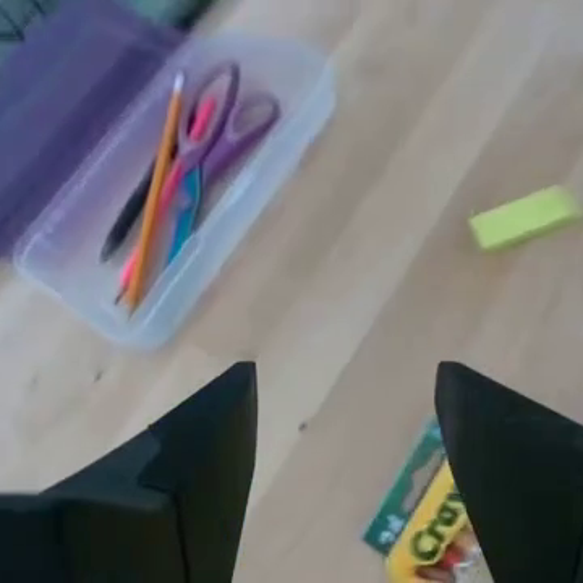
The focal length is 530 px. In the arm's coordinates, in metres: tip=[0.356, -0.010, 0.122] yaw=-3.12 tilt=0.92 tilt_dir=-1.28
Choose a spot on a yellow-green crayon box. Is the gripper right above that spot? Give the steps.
Yellow-green crayon box: pixel (429, 522)
Going straight down, the gripper lands at: (422, 482)
Gap right in the picture: about 0.001 m
Gap up in the picture: about -0.014 m
Picture right, in the arm's axes = (cos(yaw), sin(yaw)) = (cos(-3.12), sin(-3.12)) = (-1.000, -0.022)
Picture up, in the arm's axes = (-sin(yaw), cos(yaw)) = (0.022, -1.000)
Move = gap right * picture right + gap up * picture up = 0.001 * (-1.000, -0.022) + (-0.014) * (0.022, -1.000) = (-0.001, 0.014) m
Goal = tip + move = (0.356, -0.010) + (-0.001, 0.014) = (0.355, 0.004) m
Distance to move = sqrt((-0.001)^2 + 0.014^2) = 0.014 m
Lined up (within 0.02 m)? 0.014 < 0.02, so yes
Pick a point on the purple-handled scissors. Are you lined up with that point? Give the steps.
Purple-handled scissors: pixel (212, 131)
Going straight down, the gripper lands at: (422, 482)
Gap right in the picture: about -0.116 m
Gap up in the picture: about 0.236 m
Picture right, in the arm's axes = (cos(yaw), sin(yaw)) = (cos(-3.12), sin(-3.12)) = (-1.000, -0.022)
Picture up, in the arm's axes = (-sin(yaw), cos(yaw)) = (0.022, -1.000)
Move = gap right * picture right + gap up * picture up = -0.116 * (-1.000, -0.022) + 0.236 * (0.022, -1.000) = (0.121, -0.233) m
Goal = tip + move = (0.356, -0.010) + (0.121, -0.233) = (0.477, -0.243) m
Distance to move = sqrt(0.121^2 + (-0.233)^2) = 0.263 m
Lined up (within 0.02 m)? 0.263 >= 0.02, so no
